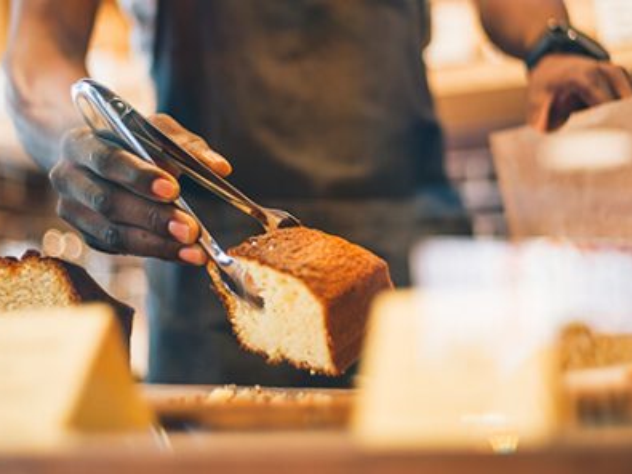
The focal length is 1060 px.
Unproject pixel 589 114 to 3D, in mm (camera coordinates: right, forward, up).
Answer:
(275, 1075, 123)

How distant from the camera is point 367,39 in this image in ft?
3.45

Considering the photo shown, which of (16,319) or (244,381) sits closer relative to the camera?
(16,319)

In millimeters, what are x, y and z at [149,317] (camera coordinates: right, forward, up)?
(-172, 1093, -84)

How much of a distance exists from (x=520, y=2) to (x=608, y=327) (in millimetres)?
378

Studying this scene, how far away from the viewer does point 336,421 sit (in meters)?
0.71

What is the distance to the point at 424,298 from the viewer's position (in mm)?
679

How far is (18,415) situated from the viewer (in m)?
0.65

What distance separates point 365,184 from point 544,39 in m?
0.27

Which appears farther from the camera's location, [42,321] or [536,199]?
[536,199]

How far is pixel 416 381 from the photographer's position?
632mm

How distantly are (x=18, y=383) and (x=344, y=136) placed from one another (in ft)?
1.55

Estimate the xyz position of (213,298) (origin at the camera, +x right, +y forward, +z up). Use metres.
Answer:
(-0.10, 1.05, -0.06)

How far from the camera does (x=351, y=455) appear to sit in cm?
58

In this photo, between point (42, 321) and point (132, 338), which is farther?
point (132, 338)

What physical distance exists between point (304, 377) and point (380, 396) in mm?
396

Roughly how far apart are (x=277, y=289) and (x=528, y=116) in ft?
1.13

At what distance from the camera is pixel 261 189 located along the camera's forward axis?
1036 millimetres

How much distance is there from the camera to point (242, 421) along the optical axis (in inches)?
29.9

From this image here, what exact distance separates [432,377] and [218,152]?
49 centimetres

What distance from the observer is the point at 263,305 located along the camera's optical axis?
3.30 feet
